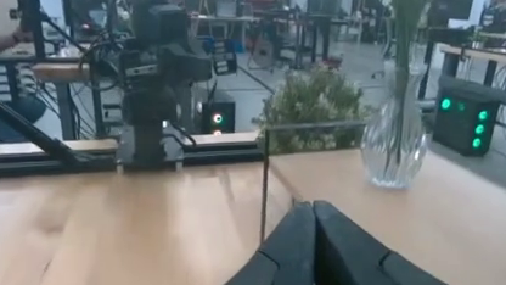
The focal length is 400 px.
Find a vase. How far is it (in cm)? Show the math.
Pixel: (394, 146)
Opposite edges: (394, 62), (394, 188)
Apparent size = 188 - 62 = 126 px
Actual size: about 11.6 cm
Distance from the camera = focal length * actual size / apparent size = 400 * 11.6 / 126 = 36.8 cm
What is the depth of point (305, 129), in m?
0.53
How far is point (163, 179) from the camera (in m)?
0.71
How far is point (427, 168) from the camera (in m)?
0.42
